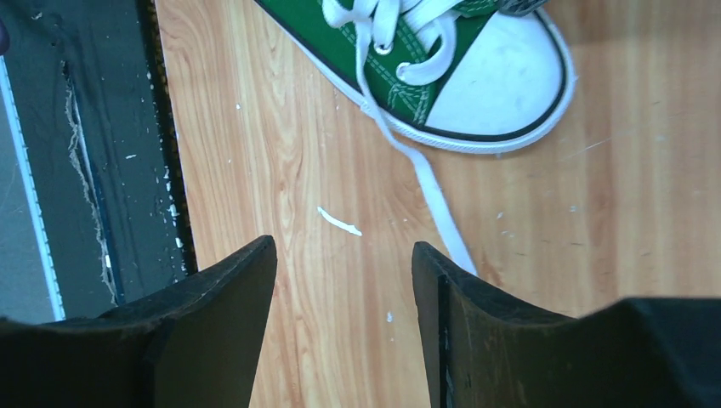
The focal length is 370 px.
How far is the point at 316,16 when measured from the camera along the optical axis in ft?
0.606

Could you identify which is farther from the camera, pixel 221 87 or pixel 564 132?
pixel 221 87

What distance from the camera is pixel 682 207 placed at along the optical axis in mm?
198

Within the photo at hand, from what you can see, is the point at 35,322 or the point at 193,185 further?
the point at 35,322

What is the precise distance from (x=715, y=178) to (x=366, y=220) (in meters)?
0.191

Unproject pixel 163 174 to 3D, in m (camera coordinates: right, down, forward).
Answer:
(-0.139, -0.020, 0.261)

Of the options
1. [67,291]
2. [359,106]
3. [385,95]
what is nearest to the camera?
[385,95]

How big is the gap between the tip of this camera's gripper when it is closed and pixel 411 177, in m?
0.092

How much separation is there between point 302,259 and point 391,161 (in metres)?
0.090

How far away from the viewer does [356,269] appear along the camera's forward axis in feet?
0.791

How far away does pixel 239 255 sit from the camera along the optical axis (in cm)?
12.8

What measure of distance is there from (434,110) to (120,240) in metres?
0.248

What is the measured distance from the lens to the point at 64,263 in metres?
0.285

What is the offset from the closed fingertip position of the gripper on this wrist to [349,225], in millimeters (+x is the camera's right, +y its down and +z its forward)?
(1, -3, 89)

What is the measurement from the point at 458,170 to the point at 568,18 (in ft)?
0.327

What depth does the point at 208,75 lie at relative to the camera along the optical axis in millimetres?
243

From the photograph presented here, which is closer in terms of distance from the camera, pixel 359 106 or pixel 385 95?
pixel 385 95

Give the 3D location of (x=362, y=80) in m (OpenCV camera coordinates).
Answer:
(0.003, -0.066, 0.197)

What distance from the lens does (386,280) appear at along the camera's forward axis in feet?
0.781

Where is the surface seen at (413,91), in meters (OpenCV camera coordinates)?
(0.031, -0.060, 0.197)

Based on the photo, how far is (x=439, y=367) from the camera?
0.097 meters

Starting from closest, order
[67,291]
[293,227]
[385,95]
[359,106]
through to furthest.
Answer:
1. [385,95]
2. [359,106]
3. [293,227]
4. [67,291]

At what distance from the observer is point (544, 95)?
19.5 centimetres

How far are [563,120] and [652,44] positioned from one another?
0.056m

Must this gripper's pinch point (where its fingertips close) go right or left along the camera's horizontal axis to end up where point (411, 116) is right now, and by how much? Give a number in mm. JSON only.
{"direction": "right", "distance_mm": 37}

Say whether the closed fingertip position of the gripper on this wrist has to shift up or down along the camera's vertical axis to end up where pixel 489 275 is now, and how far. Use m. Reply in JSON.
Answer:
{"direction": "down", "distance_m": 0.027}

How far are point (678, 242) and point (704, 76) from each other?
0.089 meters
